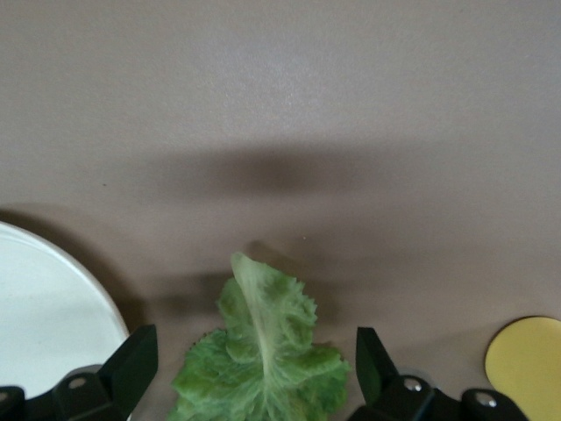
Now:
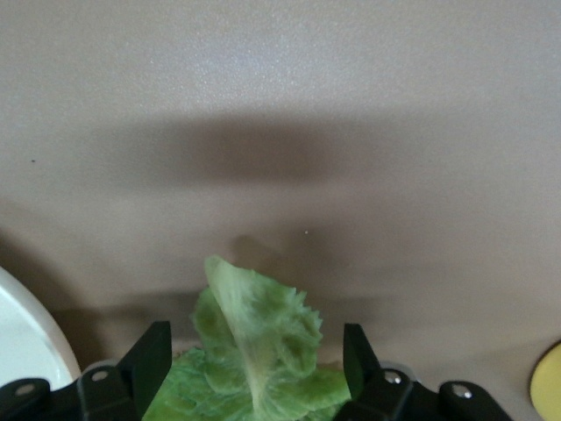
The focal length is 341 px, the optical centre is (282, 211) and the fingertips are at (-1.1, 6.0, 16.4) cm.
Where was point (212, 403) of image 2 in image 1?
[231, 373]
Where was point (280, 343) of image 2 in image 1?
[284, 321]
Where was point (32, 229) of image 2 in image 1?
[100, 235]
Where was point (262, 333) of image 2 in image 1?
[271, 312]
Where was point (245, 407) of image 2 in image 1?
[257, 375]
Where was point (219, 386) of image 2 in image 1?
[237, 356]
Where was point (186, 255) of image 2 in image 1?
[213, 255]
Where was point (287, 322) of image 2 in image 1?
[290, 305]
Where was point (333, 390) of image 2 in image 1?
[325, 361]
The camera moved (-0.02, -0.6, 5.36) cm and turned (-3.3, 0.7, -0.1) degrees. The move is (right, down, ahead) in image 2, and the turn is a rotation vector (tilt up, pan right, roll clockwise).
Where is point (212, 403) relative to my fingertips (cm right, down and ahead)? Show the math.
In image 1: (231, 373)
Lens distortion: small
With the camera's turn undone = (231, 373) rotated by (3.3, -0.7, 0.1) degrees = (228, 350)
Parallax in y = 350 − 403 = -53 px
Pixels from centre = 350 − 211 = 139 px
Depth = (focal length × move down − pixels from centre × move ahead) ÷ parallax = (341 × (-0.6) − 139 × 5.36) ÷ (-53) = (-204.6 − 745.04) ÷ (-53) = -949.64 ÷ (-53) = 17.9 cm
Right of the camera = (x − centre x) × depth ÷ focal length = (212 − 282) × 17.9 ÷ 341 = -3.7 cm
Down from the camera = (y − centre y) × depth ÷ focal length = (403 − 211) × 17.9 ÷ 341 = 10.1 cm
Offset = (right, down, depth) − fingertips = (-3.7, 10.1, 17.9) − (-1.1, 6.0, 16.4) = (-2.6, 4.1, 1.5) cm
Between the fingers? no
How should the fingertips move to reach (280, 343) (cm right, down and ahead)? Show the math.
In image 1: (284, 321)
Lens distortion: small
With the camera's turn undone = (284, 321) rotated by (3.3, -0.7, 0.1) degrees = (280, 300)
Parallax in y = 300 − 343 = -43 px
Pixels from centre = 300 − 211 = 89 px
Depth = (focal length × move down − pixels from centre × move ahead) ÷ parallax = (341 × (-0.6) − 89 × 5.36) ÷ (-43) = (-204.6 − 477.04) ÷ (-43) = -681.64 ÷ (-43) = 15.9 cm
Right of the camera = (x − centre x) × depth ÷ focal length = (280 − 282) × 15.9 ÷ 341 = -0.1 cm
Down from the camera = (y − centre y) × depth ÷ focal length = (343 − 211) × 15.9 ÷ 341 = 6.2 cm
Offset = (right, down, depth) − fingertips = (-0.1, 6.2, 15.9) − (-1.1, 6.0, 16.4) = (1.0, 0.2, -0.5) cm
Between the fingers? yes
